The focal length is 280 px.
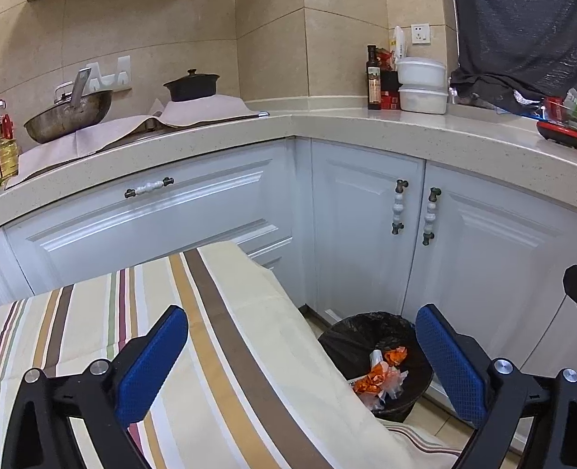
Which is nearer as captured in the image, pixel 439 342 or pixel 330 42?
pixel 439 342

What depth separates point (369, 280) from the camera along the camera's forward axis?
28.36 inches

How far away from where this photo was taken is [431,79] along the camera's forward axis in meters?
0.725

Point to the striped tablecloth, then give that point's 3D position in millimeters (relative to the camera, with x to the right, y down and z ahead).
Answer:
(233, 368), at (-64, 153, 290)

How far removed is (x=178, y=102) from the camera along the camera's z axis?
73.5 centimetres

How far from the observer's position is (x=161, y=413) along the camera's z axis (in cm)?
23.1

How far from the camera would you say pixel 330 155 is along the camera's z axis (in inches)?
26.84

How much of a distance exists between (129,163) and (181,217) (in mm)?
193

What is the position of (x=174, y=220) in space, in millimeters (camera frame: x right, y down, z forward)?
(-281, -33, 645)

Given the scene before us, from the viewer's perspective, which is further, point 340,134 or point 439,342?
point 340,134

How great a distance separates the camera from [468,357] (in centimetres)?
6.8

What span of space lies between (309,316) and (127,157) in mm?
897

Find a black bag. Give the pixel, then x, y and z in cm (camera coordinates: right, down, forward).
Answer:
(360, 333), at (17.5, 24.6, 64.2)

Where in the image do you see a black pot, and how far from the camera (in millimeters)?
[191, 85], 761 millimeters

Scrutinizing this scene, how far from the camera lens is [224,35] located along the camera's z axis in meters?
1.005

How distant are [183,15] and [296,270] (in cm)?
117.0

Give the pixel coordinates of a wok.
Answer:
(69,119)

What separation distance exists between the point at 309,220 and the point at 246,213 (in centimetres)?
20.1

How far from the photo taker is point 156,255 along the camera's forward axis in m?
0.645

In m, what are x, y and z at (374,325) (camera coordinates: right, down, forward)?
(0.212, 0.226, 0.642)

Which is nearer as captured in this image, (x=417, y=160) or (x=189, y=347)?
(x=189, y=347)
